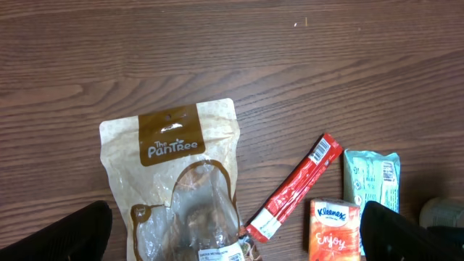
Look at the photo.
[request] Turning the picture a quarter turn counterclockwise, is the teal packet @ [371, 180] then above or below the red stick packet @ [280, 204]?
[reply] Above
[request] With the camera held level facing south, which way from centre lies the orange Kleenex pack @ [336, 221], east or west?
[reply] West
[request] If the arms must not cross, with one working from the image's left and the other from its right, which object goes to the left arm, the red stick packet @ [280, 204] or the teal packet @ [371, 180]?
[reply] The red stick packet
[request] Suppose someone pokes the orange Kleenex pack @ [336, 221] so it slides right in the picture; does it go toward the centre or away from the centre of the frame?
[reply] Away from the centre
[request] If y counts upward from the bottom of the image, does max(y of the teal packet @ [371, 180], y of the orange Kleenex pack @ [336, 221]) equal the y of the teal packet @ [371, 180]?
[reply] Yes
